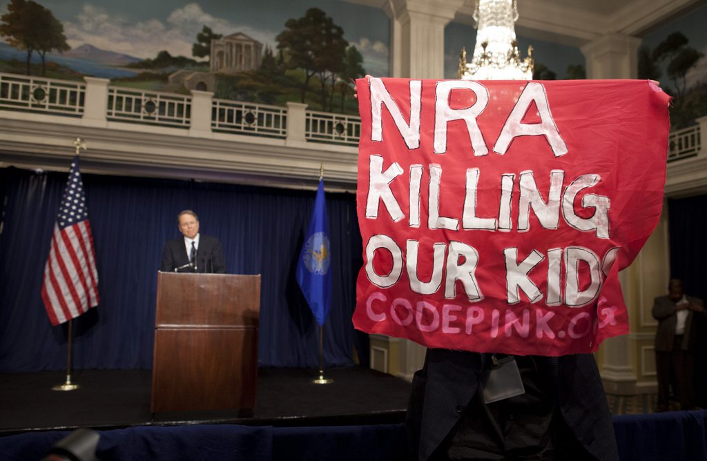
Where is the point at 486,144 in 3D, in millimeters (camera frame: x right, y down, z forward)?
(398, -258, 1594)

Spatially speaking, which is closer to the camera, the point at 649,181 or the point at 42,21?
the point at 649,181

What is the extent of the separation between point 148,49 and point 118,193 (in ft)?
6.74

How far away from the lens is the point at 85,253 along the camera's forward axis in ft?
19.6

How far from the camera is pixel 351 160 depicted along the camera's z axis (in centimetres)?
741

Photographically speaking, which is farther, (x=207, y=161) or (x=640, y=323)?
(x=640, y=323)

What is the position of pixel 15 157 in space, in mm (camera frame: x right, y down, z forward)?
(-4331, -942, 6812)

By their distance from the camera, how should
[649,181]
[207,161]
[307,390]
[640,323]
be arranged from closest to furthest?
[649,181] → [307,390] → [207,161] → [640,323]

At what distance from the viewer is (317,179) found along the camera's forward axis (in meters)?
7.85

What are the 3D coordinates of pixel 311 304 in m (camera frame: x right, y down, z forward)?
(-0.54, 0.95, 6.81)

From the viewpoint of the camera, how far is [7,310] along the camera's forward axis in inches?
274

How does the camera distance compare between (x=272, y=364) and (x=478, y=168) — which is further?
(x=272, y=364)

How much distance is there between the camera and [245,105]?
24.4 feet

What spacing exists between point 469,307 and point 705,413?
5.12 ft

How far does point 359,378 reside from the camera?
690 centimetres

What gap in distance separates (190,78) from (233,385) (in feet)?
16.5

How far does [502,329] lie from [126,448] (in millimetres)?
1344

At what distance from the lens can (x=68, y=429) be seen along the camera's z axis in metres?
3.76

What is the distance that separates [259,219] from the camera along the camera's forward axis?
823cm

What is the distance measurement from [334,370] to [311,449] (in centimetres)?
589

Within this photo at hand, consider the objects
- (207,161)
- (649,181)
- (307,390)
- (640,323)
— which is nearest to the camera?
(649,181)

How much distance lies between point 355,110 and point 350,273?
2570 millimetres

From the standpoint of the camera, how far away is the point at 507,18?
15.6 feet
